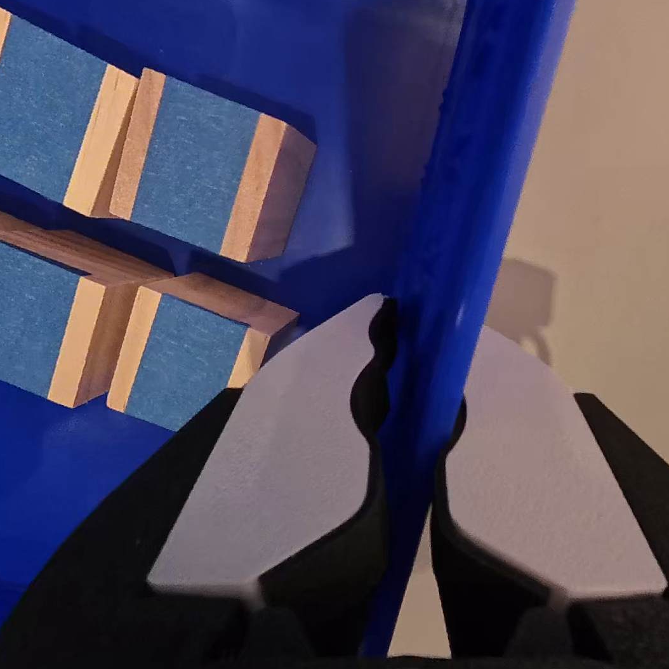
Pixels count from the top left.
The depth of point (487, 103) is 87 mm.
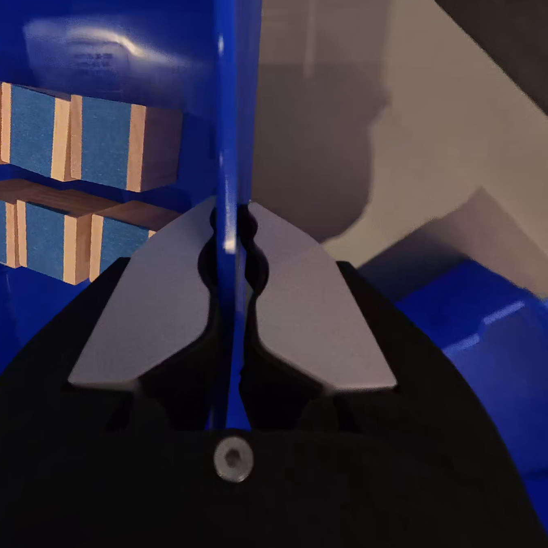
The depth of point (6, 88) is 132 mm.
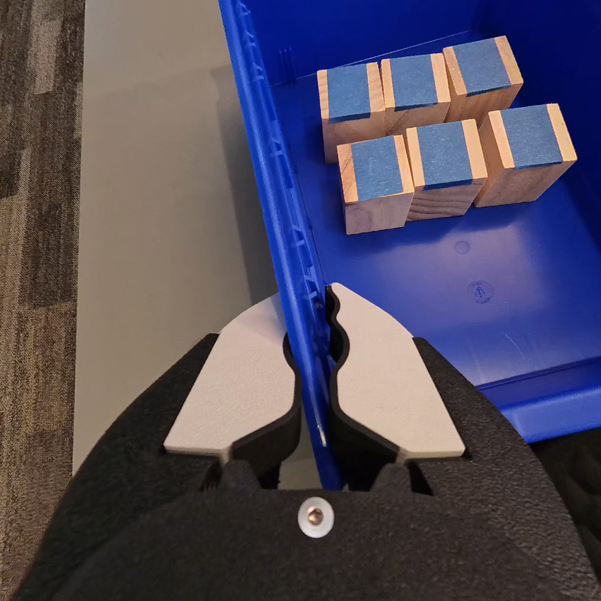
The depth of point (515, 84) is 169 mm.
